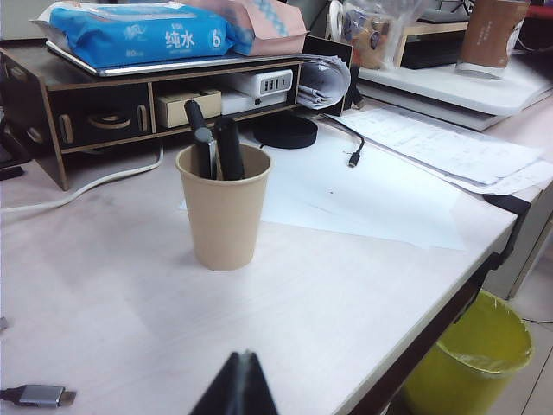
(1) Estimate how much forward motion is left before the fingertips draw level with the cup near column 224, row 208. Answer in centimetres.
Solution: 19.4 cm
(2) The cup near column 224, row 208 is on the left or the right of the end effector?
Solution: Left
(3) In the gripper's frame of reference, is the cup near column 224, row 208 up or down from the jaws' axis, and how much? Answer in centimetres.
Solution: Down by 6.4 cm
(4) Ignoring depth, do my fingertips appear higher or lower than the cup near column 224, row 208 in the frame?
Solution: Lower
